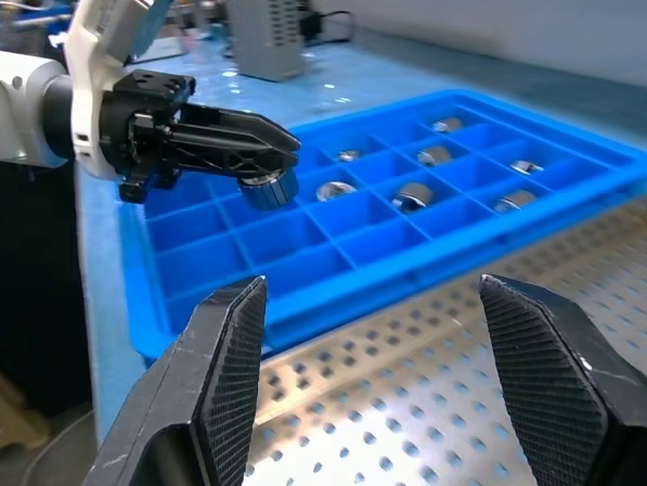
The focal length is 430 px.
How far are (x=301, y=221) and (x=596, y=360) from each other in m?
0.263

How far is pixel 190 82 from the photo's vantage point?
0.920 ft

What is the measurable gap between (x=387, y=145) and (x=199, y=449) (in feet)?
1.236

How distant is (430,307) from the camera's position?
0.818ft

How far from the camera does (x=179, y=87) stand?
26.3 cm

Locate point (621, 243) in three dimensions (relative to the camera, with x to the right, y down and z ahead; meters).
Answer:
(0.225, 0.000, 0.318)

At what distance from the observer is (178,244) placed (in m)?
0.331

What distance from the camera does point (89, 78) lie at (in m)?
0.235

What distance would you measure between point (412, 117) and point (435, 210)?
0.178m

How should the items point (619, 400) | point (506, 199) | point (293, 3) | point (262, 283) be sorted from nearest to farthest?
point (619, 400) < point (262, 283) < point (506, 199) < point (293, 3)

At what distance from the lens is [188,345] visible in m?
0.072

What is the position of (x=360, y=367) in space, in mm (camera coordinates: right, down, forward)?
(21, 71, 242)

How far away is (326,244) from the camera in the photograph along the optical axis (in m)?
0.282

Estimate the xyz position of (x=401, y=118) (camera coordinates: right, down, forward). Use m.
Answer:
(0.081, -0.129, 0.446)

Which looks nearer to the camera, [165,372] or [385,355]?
[165,372]

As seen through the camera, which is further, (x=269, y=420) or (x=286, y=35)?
(x=286, y=35)

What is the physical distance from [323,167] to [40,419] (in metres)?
1.107

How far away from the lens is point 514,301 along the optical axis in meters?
0.089

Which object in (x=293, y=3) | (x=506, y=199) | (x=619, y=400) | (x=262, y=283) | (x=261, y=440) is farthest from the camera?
(x=293, y=3)

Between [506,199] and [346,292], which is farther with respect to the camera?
[506,199]

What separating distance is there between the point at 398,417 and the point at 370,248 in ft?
0.371

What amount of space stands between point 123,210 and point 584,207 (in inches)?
12.83

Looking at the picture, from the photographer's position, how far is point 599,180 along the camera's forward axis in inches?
11.36
